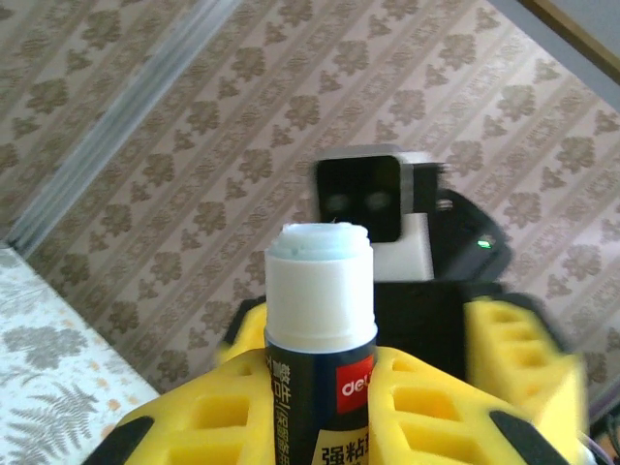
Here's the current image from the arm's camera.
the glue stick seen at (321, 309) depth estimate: 7 cm
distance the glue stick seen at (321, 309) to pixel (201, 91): 75 cm
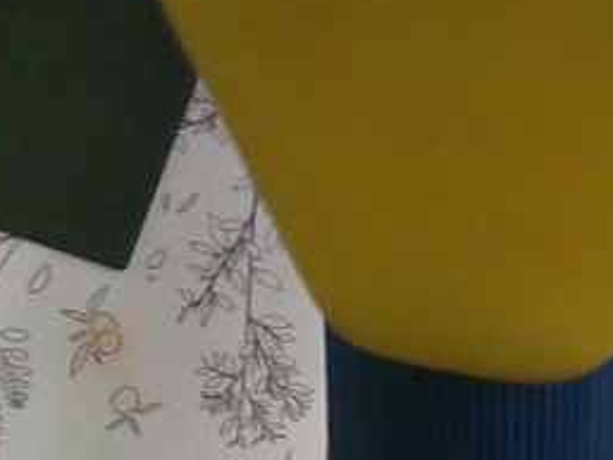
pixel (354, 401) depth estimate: 6 cm
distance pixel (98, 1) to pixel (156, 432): 9 cm
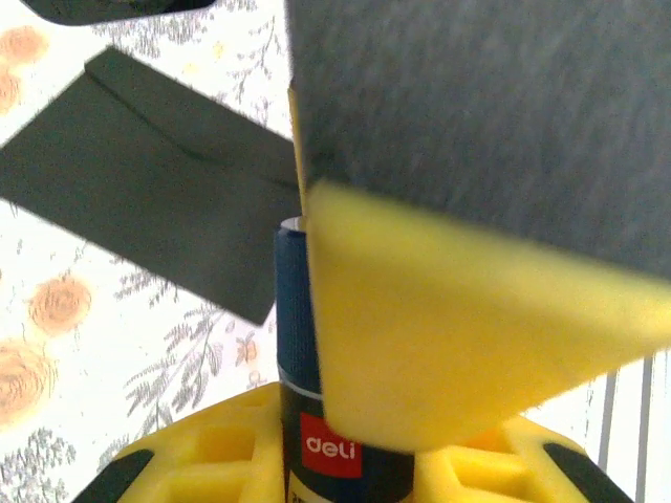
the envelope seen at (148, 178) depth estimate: 24 cm
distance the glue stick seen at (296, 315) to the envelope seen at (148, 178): 22 cm
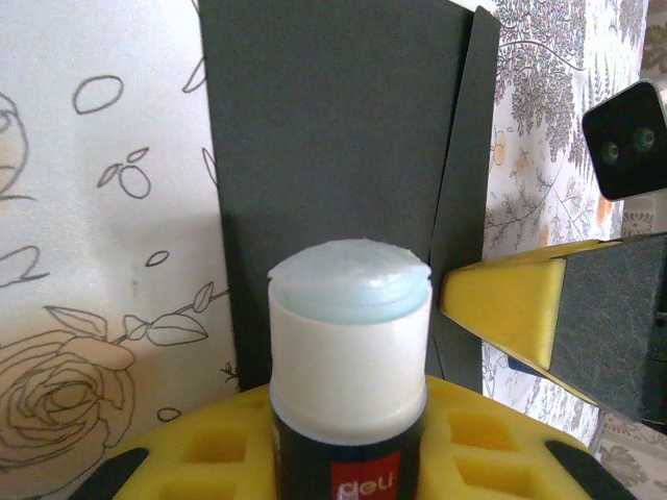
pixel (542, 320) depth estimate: 12 cm
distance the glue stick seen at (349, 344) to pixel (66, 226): 5 cm
